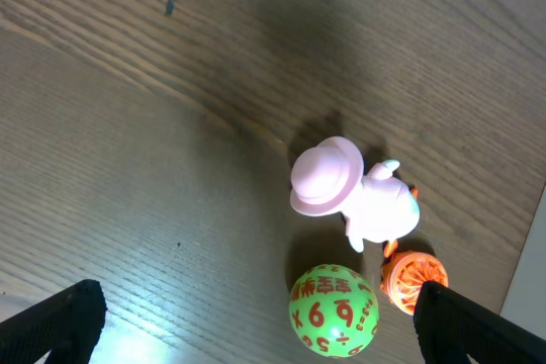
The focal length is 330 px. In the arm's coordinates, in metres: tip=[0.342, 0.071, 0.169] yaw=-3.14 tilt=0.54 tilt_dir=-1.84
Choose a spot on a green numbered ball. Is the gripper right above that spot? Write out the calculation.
Green numbered ball: pixel (334, 301)
Spot straight below the gripper: (217, 236)
Error right in the picture ~ 0.076 m
Error up in the picture ~ -0.038 m
Picture right, in the arm's axes = (cos(yaw), sin(yaw)) = (cos(-3.14), sin(-3.14)) = (-1.000, -0.002)
Picture up, in the arm's axes = (-sin(yaw), cos(yaw)) = (0.002, -1.000)
Move = error right * picture right + error up * picture up = 0.076 * (-1.000, -0.002) + (-0.038) * (0.002, -1.000) = (-0.076, 0.038) m
Target = tip + move = (0.342, 0.071) + (-0.076, 0.038) = (0.266, 0.109) m
Distance to move = sqrt((-0.076)**2 + 0.038**2) = 0.085 m
Lined up (within 0.02 m)? 0.085 >= 0.02, so no
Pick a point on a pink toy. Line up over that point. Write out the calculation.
Pink toy: pixel (374, 200)
Spot straight below the gripper: (217, 236)
Error right in the picture ~ 0.116 m
Error up in the picture ~ 0.032 m
Picture right, in the arm's axes = (cos(yaw), sin(yaw)) = (cos(-3.14), sin(-3.14)) = (-1.000, -0.002)
Picture up, in the arm's axes = (-sin(yaw), cos(yaw)) = (0.002, -1.000)
Move = error right * picture right + error up * picture up = 0.116 * (-1.000, -0.002) + 0.032 * (0.002, -1.000) = (-0.116, -0.032) m
Target = tip + move = (0.342, 0.071) + (-0.116, -0.032) = (0.226, 0.039) m
Distance to move = sqrt((-0.116)**2 + (-0.032)**2) = 0.120 m
Lined up already (within 0.02 m)? 0.120 >= 0.02, so no
